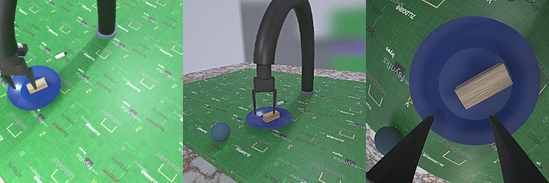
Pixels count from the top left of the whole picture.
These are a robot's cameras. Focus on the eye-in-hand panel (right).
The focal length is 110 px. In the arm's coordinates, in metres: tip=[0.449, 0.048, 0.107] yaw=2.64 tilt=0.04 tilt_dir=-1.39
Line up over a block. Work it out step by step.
Block: at (483, 85)
Where the gripper would land: (463, 104)
Offset right in the image ≈ 0.028 m
Offset up in the image ≈ 0.036 m
Image right, in the arm's axes = (cos(yaw), sin(yaw)) = (cos(2.64), sin(2.64)) = (-0.877, 0.481)
Image up, in the arm's axes = (-sin(yaw), cos(yaw)) = (-0.481, -0.877)
Move = offset right × image right + offset up × image up = 0.028 × (-0.877, 0.481) + 0.036 × (-0.481, -0.877) = (-0.042, -0.018) m
Goal = tip + move = (0.449, 0.048) + (-0.042, -0.018) = (0.407, 0.030) m
Length of the move = √((-0.042)² + (-0.018)²) = 0.046 m
Lined up before moving (within 0.02 m)? 0.046 ≥ 0.02, so no
